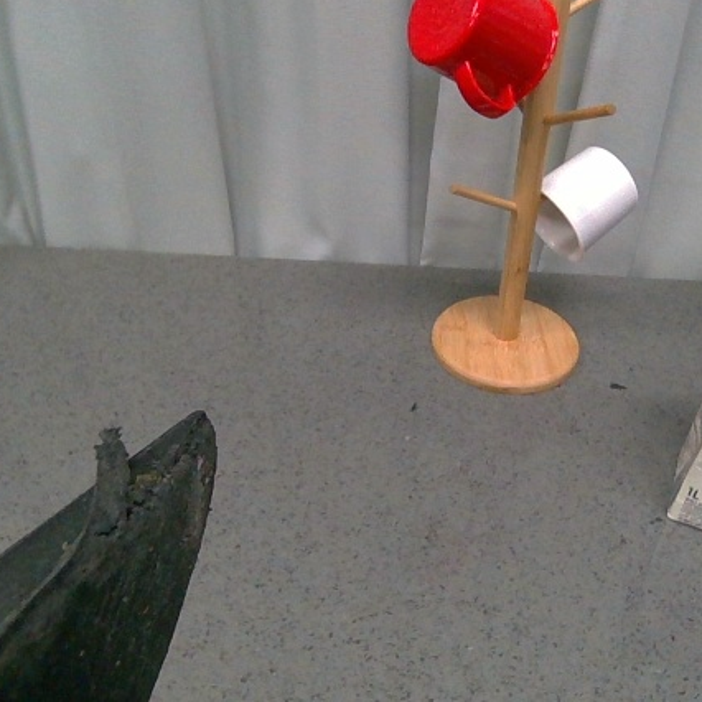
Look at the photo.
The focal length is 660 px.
Horizontally, the cup at (592, 191) is offset from the gripper to the right.
The distance separating the red mug at (485, 33) from the fingertips is 336 mm.
The distance between the lens and the cup at (592, 191) is 505 mm.
